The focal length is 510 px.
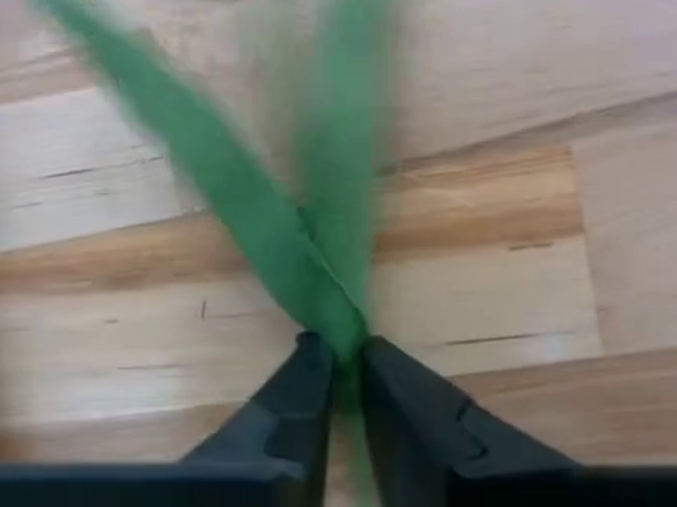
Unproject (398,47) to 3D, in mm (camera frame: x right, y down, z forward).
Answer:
(11, -40, 101)

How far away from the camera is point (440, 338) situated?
103 millimetres

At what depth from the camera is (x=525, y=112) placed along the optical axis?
0.098 metres

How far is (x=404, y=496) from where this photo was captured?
2.94 inches

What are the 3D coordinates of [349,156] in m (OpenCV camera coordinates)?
(0.002, -0.019, 0.101)

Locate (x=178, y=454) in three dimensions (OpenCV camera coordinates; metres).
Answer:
(-0.036, 0.045, 0.110)

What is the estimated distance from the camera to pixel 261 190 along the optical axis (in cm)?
10.3

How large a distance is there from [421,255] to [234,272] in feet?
0.126

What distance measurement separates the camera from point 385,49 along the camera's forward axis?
10.1cm

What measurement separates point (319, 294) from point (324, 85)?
1.63 inches

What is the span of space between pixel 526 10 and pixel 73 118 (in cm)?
9.5

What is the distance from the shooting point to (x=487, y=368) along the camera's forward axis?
0.334 ft

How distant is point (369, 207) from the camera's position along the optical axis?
0.102 meters

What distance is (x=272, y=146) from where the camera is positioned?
103mm

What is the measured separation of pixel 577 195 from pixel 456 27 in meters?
0.039

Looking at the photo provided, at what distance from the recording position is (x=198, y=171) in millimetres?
105

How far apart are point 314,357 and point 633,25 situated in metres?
0.083

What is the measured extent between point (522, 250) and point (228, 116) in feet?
0.209
